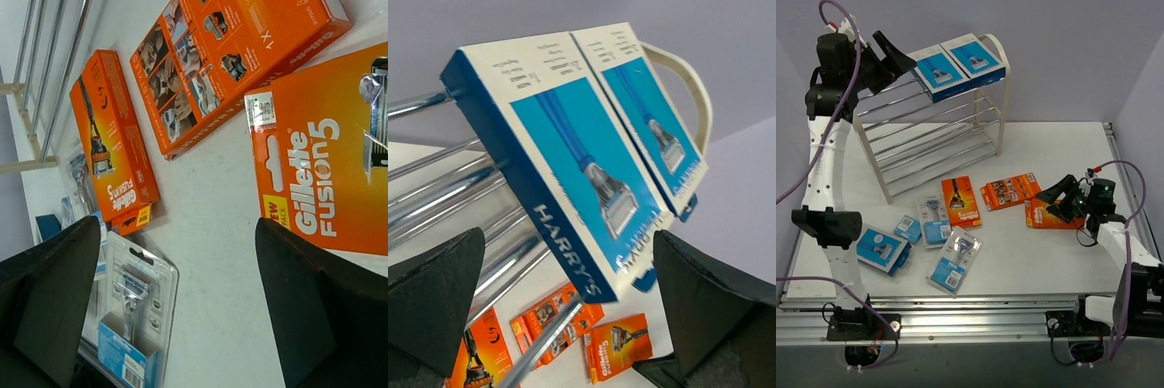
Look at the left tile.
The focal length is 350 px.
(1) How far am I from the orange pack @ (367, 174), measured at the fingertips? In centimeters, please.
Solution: About 10.0cm.
